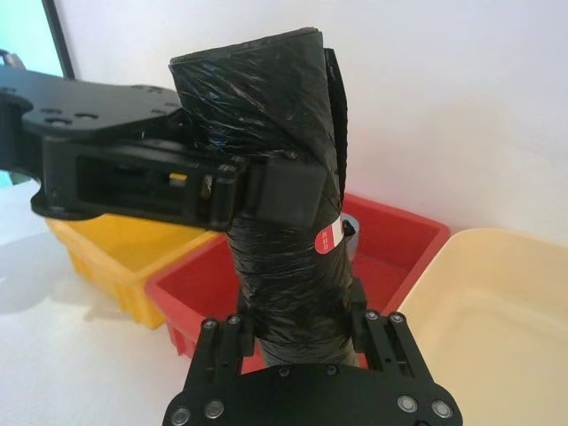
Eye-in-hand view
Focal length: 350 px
How far does point [321, 241] lie from the point of view of this shot, in cm? Roughly is fine.
14 centimeters
If I'm looking through this camera, how far away is point [461, 325], in cm? Roughly is fine.
32 centimeters
In this picture, how far from the camera is point [387, 130], in cm? Roughly is fine.
39 centimeters
Can you tell how far point [342, 51] is from the camera, in cm? Roughly is fine.
38 centimeters
Guess how far point [123, 366] is from the lens. (in cm) Roughly is fine.
30 centimeters
